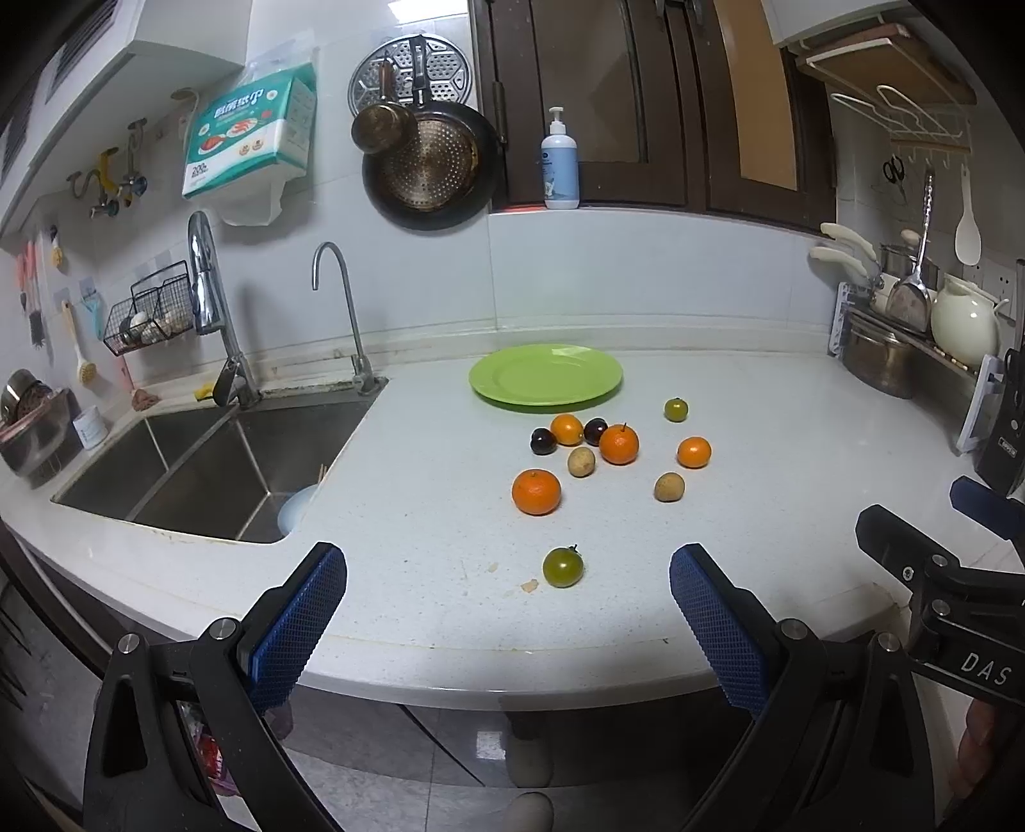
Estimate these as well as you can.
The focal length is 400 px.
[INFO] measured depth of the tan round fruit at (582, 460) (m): 0.368
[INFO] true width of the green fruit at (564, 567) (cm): 2.9
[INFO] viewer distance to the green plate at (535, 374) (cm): 58.5
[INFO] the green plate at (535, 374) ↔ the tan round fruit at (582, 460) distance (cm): 24.7
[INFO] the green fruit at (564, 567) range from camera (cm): 26.2
